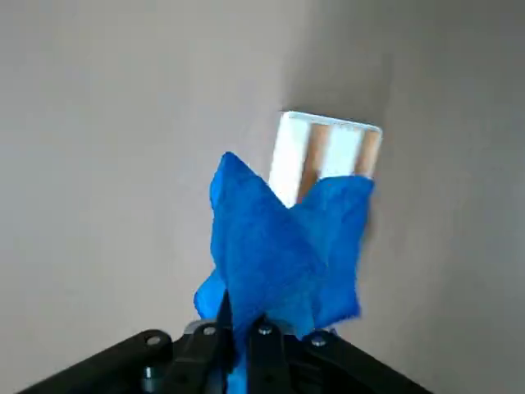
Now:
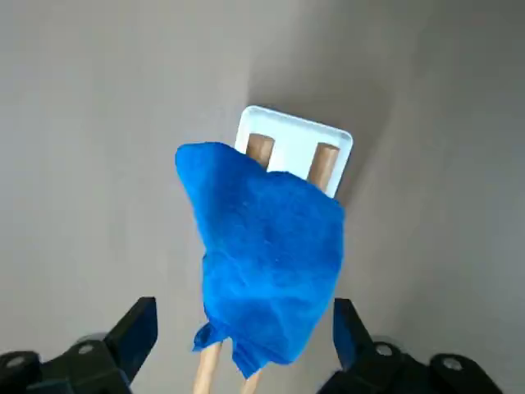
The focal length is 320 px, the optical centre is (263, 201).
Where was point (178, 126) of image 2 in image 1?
[224, 138]
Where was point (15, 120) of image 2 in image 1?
[74, 147]
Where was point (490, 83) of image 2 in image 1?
[512, 70]
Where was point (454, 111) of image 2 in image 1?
[481, 99]
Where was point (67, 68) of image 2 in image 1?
[121, 95]
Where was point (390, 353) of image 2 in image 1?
on the gripper
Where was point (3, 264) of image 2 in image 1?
[59, 286]
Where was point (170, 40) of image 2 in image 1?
[215, 61]
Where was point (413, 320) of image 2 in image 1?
[462, 304]
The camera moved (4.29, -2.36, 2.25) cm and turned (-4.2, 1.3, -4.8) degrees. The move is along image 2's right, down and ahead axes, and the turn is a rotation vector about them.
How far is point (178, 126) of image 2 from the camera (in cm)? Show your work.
In image 1: (224, 138)
Lens distortion: small
With the camera's turn undone = (224, 138) rotated by (4.2, -1.3, 4.8) degrees = (222, 110)
Disparity in x = 222 - 178 = 44 px
Pixels from centre = 222 - 263 = -41 px
Depth = (focal length * move right - pixels from centre * move ahead) / disparity = (320 * 4.29 - (-41) * 2.25) / 44 = (1372.8 - (-92.25)) / 44 = 1465.05 / 44 = 33.3 cm
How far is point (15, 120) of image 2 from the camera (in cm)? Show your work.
In image 1: (74, 147)
Lens distortion: small
With the camera's turn undone = (74, 147) rotated by (4.2, -1.3, 4.8) degrees = (67, 105)
Disparity in x = 67 - 15 = 52 px
Pixels from centre = 67 - 263 = -196 px
Depth = (focal length * move right - pixels from centre * move ahead) / disparity = (320 * 4.29 - (-196) * 2.25) / 52 = (1372.8 - (-441)) / 52 = 1813.8 / 52 = 34.9 cm
